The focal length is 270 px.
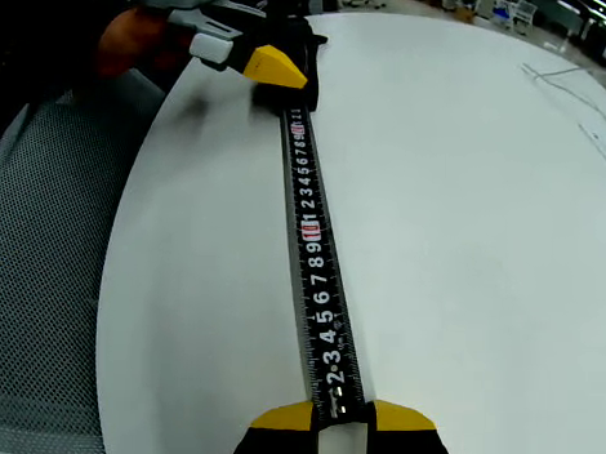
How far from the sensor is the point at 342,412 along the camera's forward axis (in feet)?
0.30

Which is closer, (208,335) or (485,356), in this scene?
(485,356)

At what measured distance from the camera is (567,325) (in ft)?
0.33

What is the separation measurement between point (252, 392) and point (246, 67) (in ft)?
0.73

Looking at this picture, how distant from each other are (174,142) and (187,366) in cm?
21.1

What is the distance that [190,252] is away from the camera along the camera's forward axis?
0.17 meters

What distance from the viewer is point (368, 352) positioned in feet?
0.40

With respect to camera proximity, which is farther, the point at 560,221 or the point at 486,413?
the point at 560,221

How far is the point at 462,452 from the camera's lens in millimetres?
83

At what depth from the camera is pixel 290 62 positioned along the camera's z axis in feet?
0.62

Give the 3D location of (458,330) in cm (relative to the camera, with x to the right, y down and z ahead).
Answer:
(8.0, 5.3, 11.8)

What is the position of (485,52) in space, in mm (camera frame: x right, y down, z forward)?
(258, -285, 286)

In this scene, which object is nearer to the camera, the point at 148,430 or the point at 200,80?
the point at 148,430

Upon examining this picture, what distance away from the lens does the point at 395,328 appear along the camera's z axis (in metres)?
0.12

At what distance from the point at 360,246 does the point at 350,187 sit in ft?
0.14

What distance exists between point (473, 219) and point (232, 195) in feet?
0.53

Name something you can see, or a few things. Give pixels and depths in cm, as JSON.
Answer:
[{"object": "blade", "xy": [317, 288], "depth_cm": 13.4}]

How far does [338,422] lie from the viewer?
0.09 m
